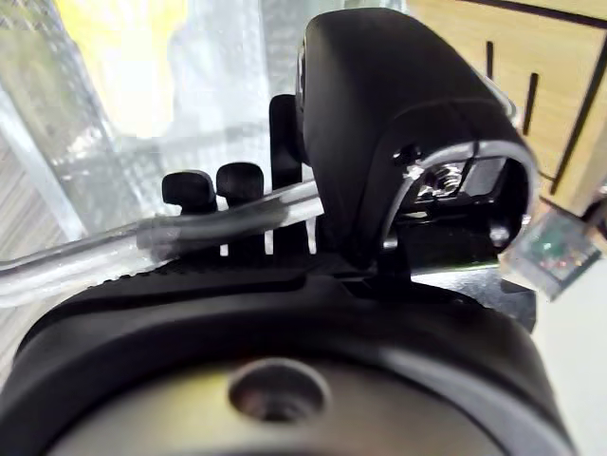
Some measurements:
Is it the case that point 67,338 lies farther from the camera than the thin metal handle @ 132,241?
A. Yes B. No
B
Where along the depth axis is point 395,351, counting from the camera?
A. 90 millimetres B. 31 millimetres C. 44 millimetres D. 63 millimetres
C
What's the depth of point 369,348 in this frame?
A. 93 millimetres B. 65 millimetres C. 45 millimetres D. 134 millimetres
C
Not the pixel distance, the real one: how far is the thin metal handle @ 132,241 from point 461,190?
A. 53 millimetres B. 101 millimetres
B
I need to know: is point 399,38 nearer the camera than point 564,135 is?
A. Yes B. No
A
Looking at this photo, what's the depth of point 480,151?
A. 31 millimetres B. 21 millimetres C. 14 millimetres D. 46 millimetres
D
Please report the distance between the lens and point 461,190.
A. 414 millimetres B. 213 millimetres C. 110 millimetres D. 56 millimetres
D
